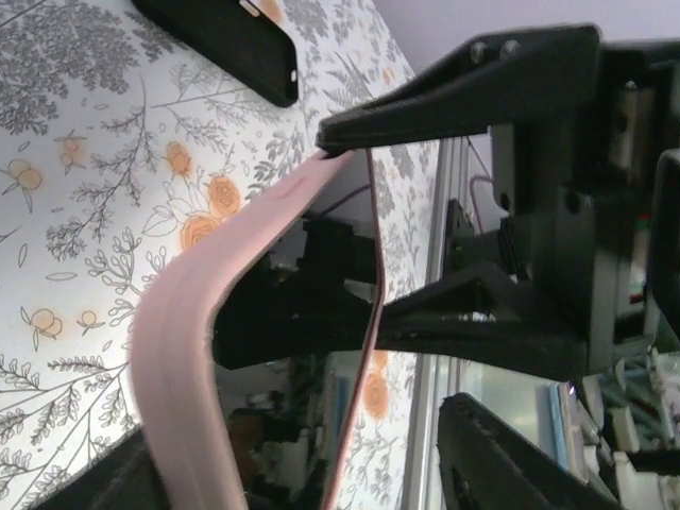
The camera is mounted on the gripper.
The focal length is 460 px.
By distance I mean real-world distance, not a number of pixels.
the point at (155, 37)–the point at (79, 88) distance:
7.7 cm
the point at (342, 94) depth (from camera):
49.1 cm
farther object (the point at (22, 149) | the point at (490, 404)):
the point at (490, 404)
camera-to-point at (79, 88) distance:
23.7 cm
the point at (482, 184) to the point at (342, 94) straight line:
43.7 cm
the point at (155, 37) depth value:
29.0 cm
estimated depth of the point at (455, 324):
17.7 cm
